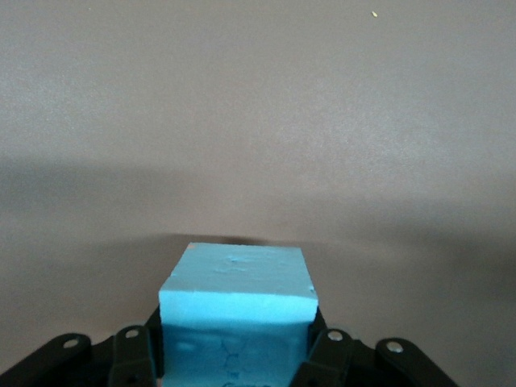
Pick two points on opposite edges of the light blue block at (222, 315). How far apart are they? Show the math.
Real size ~ 6.1 cm
Opposite edges: (161, 315), (314, 315)
Size in pixels = 314 - 161 = 153 px
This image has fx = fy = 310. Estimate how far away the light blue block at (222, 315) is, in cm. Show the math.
Depth = focal length * real size / size in pixels = 310 * 6.1 / 153 = 12.4 cm
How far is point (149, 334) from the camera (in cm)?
11.5
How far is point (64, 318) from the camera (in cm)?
20.4
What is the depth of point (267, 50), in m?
0.20
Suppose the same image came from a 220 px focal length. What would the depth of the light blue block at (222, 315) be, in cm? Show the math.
Depth = focal length * real size / size in pixels = 220 * 6.1 / 153 = 8.8 cm
